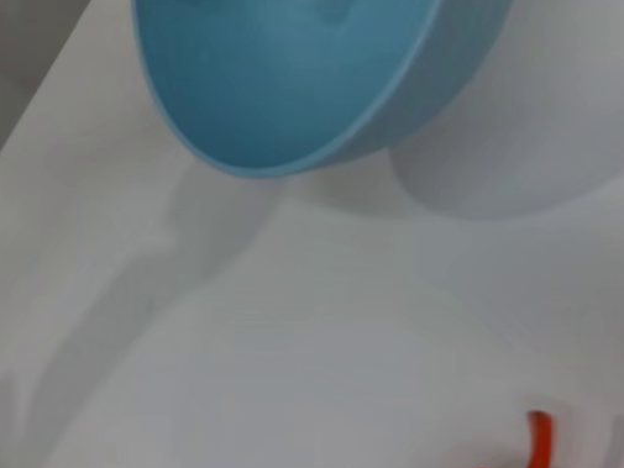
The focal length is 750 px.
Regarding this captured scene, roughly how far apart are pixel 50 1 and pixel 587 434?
2.633 feet

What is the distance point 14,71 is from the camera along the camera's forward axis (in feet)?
3.374

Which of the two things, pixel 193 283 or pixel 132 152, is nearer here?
pixel 193 283

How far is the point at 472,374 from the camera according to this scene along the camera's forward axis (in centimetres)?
27.1

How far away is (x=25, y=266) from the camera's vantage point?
541 millimetres

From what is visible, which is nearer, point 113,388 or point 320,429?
point 320,429

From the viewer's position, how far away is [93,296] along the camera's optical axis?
459mm

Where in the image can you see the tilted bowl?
(288,71)

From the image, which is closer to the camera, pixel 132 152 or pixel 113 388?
pixel 113 388

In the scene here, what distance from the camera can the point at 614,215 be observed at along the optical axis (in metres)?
0.265

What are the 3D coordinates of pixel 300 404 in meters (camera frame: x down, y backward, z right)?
(0.072, -0.314, -0.005)

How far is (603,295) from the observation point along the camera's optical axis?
25.5 cm

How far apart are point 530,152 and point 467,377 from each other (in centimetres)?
9.4

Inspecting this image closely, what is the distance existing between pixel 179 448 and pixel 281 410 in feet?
0.204

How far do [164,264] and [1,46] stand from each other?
718mm

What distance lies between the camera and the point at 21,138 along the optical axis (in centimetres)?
66.2

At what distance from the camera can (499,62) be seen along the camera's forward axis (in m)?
0.331

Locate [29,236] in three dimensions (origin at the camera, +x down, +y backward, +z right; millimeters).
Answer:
(2, -560, -209)
